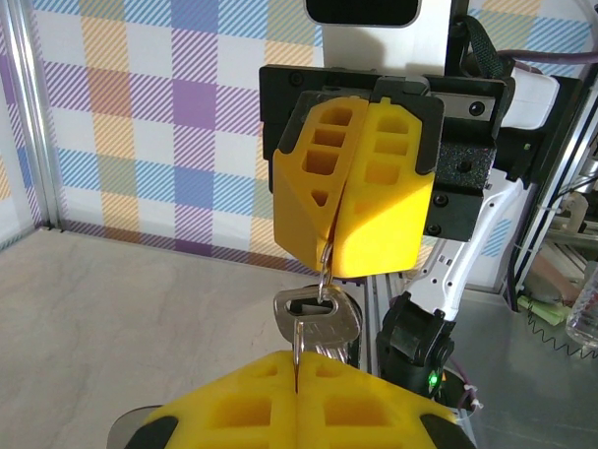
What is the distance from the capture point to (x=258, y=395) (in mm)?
72

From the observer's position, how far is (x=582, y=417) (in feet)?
1.829

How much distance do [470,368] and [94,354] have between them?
57.9 cm

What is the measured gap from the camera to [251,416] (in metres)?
0.073

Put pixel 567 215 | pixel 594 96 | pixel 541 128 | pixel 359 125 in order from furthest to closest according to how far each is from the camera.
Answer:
pixel 567 215
pixel 594 96
pixel 541 128
pixel 359 125

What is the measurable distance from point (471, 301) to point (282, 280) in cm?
38.9

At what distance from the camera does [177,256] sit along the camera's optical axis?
31.65 inches

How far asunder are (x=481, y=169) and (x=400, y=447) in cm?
13.2

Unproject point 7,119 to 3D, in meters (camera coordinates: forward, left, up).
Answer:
(0.747, 0.575, 0.207)

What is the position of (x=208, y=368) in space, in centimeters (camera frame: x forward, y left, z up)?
(55.3, 13.2, -20.9)

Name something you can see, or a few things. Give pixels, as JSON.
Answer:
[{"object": "thin wire keyring", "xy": [325, 270]}]

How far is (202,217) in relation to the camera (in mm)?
865

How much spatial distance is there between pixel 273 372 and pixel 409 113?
93 millimetres

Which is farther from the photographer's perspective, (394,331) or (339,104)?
(394,331)

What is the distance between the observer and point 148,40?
28.25 inches

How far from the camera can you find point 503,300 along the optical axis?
807mm

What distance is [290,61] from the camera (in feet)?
2.310

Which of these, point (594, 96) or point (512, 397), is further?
point (594, 96)
